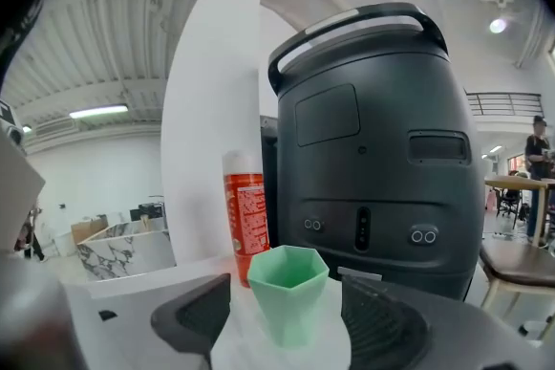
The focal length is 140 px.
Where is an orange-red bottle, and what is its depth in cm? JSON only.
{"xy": [243, 180], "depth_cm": 18.2}
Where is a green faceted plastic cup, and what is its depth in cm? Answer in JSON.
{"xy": [288, 278], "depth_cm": 10.8}
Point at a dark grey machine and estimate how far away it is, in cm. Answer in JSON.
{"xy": [376, 185], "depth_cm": 23.9}
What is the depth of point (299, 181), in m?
0.354
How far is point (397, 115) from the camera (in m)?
0.197
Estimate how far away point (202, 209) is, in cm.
28.8
